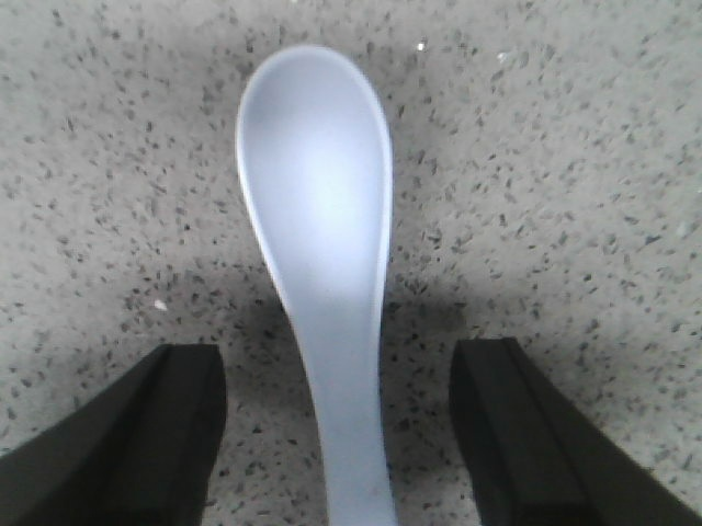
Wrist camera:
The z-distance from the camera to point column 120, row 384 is 9.1cm.
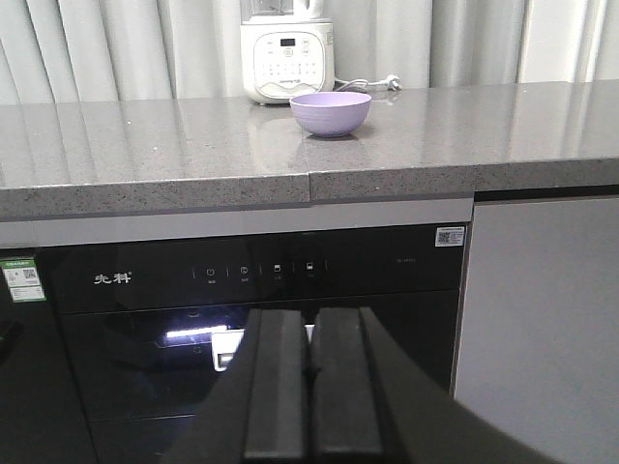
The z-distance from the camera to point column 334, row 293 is 71.8cm.
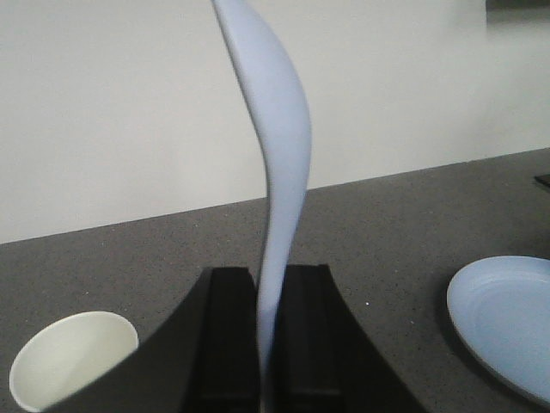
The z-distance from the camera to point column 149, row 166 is 67.4cm.
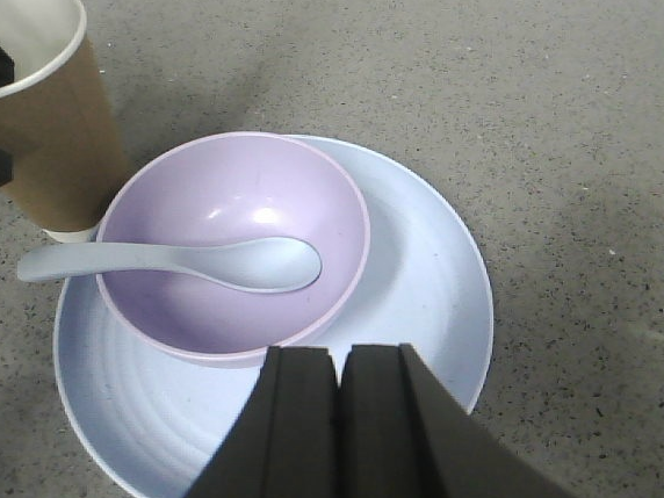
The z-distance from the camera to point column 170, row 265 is 28.7cm.
